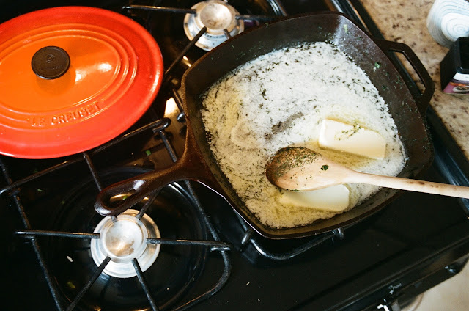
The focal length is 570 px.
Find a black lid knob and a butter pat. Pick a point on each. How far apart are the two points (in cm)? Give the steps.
Black lid knob: at (50, 62), depth ≈ 65.2 cm
Butter pat: at (352, 139), depth ≈ 71.7 cm
Difference in the image plane ≈ 36.5 cm
Depth difference = 71.7 − 65.2 = 6.5 cm
Distance = √(difference in the image plane² + depth difference²) = √(36.5² + 6.5²) = 37.1 cm
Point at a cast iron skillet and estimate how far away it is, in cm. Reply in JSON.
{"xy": [262, 45], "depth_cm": 75.1}
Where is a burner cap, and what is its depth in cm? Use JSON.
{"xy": [125, 243], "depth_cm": 63.4}
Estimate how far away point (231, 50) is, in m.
0.72
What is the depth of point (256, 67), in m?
0.76
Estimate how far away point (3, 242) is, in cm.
64.2
